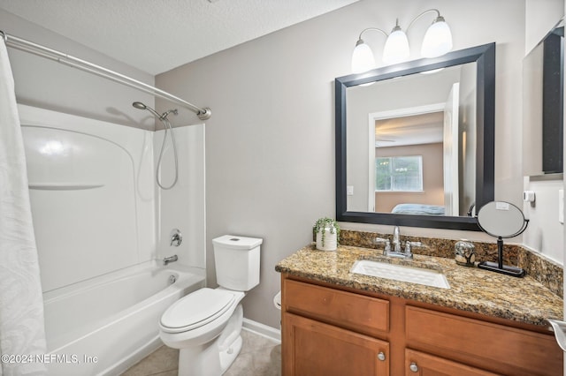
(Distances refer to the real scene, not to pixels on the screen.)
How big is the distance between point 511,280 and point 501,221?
0.86ft

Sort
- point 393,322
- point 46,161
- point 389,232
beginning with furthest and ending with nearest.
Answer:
point 46,161, point 389,232, point 393,322

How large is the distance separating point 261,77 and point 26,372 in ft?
6.98

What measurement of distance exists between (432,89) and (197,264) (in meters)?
2.26

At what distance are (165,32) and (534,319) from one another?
2.55 m

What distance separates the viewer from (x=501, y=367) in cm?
78

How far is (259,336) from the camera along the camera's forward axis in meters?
1.89

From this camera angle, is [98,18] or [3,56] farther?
[98,18]

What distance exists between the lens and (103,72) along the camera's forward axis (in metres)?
1.48

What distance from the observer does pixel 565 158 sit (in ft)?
1.86

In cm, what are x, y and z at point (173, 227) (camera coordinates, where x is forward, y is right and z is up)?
(234, -109, -39)

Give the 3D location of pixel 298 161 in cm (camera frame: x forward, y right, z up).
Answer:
(173, 11, 19)

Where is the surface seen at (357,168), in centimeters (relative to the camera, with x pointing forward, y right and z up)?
(154, 49, 13)

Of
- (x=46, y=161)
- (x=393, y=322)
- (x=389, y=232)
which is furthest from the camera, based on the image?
(x=46, y=161)

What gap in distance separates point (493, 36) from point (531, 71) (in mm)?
283

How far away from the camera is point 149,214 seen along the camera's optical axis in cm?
239

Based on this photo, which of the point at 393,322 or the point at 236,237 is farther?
the point at 236,237

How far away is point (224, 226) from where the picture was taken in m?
2.06

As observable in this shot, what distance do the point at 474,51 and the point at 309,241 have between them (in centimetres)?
143

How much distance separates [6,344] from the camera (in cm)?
102

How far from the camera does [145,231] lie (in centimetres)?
235

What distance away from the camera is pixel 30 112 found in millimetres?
1651

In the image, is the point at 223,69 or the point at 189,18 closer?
the point at 189,18
